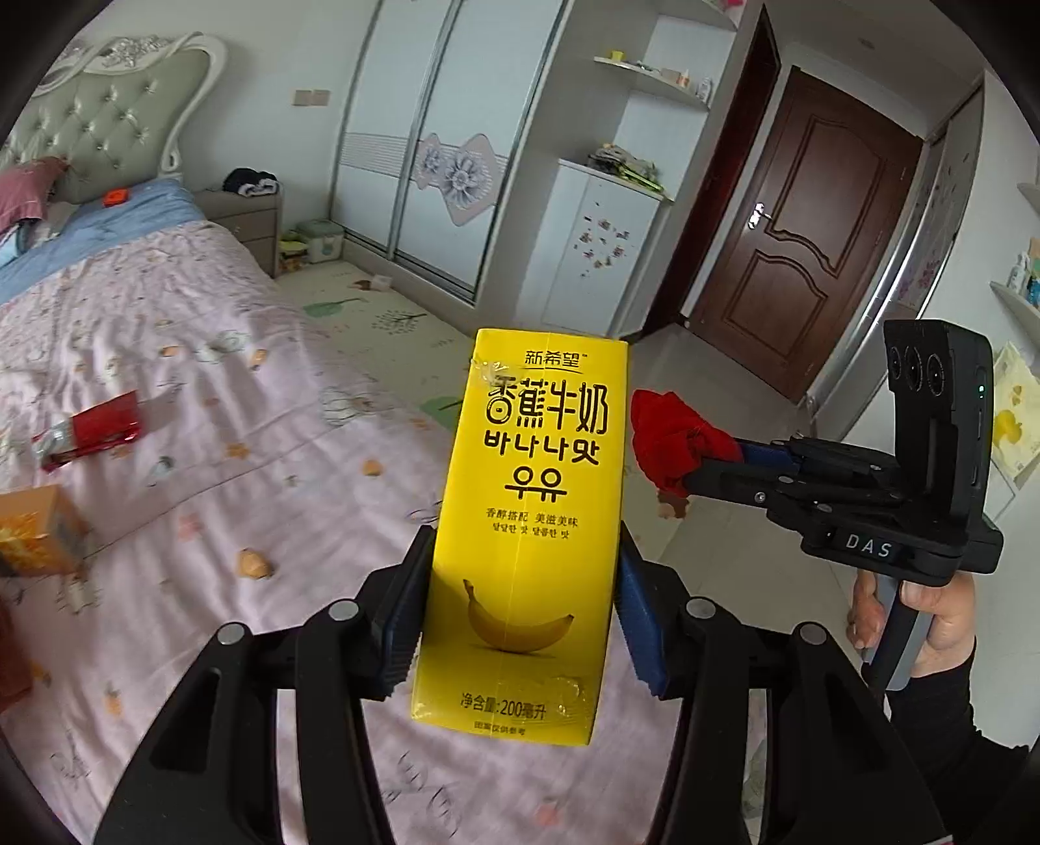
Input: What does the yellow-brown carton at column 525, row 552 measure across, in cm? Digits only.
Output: 5
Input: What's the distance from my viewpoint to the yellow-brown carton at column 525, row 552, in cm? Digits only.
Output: 10
